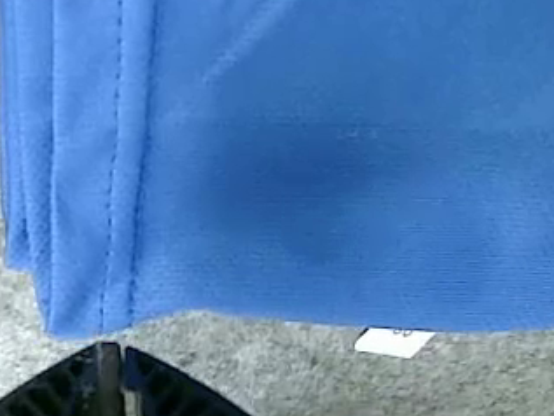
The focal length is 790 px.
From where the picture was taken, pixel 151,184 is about 6 inches away.
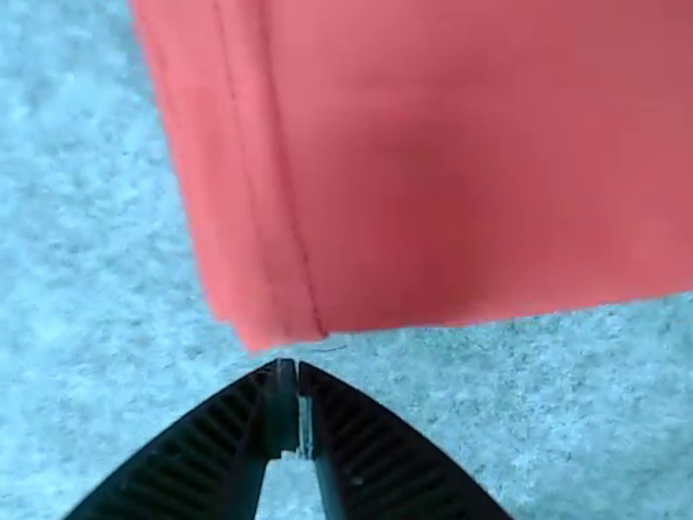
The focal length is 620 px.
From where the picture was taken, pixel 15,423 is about 6 inches away.
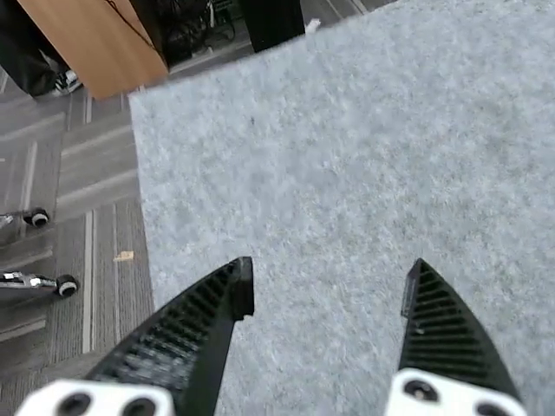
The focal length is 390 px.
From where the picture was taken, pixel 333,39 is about 14 inches away.
